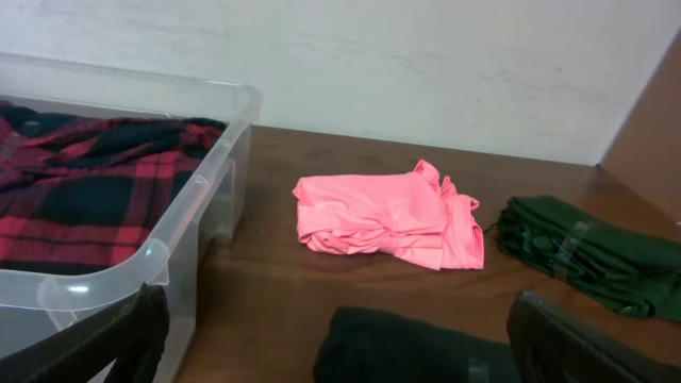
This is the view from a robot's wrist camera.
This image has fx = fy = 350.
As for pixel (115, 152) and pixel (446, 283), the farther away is pixel (446, 283).
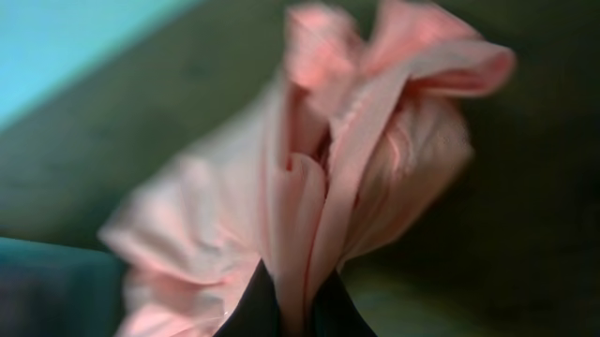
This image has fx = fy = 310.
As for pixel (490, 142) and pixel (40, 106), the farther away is pixel (40, 106).
